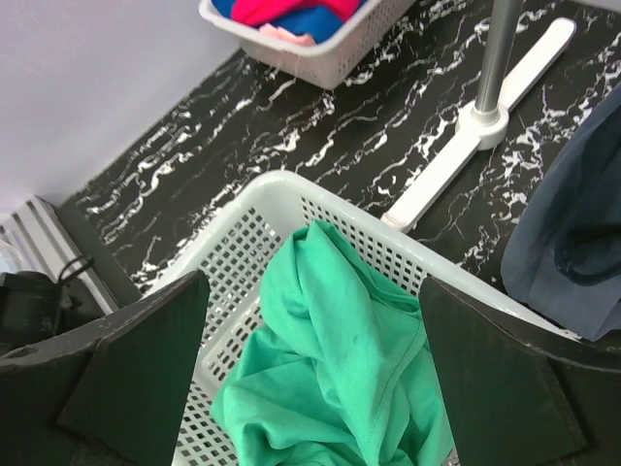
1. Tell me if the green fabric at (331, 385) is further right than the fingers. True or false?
true
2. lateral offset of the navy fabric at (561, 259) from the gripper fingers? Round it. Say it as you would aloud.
right by seventeen centimetres
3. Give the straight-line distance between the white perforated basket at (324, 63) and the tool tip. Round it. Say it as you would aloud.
forty-three centimetres
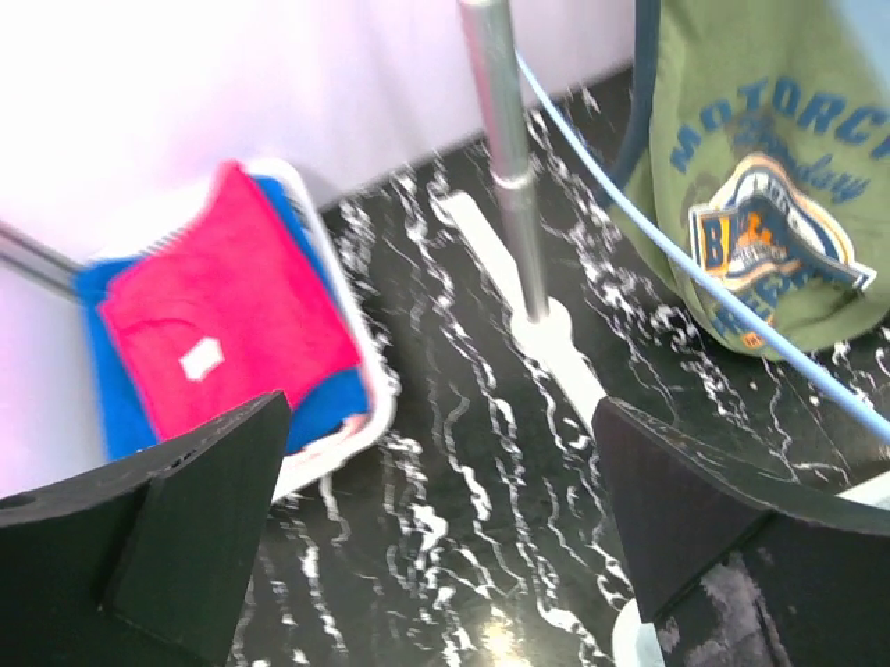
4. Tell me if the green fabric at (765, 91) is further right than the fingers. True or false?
true
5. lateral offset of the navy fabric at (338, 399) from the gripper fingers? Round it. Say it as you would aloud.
left by nine centimetres
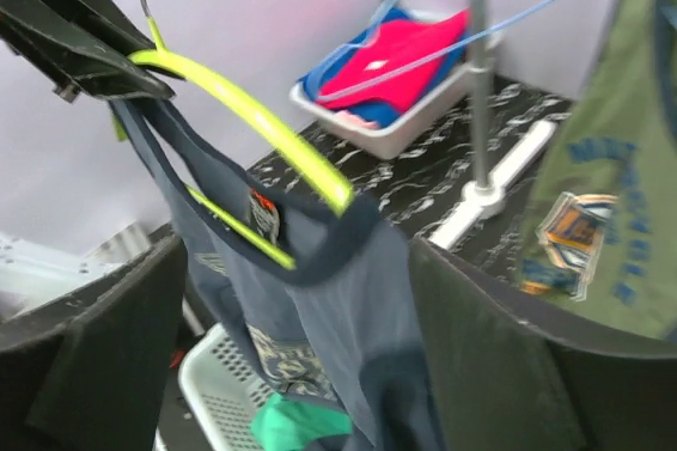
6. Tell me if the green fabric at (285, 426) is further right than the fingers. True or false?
false
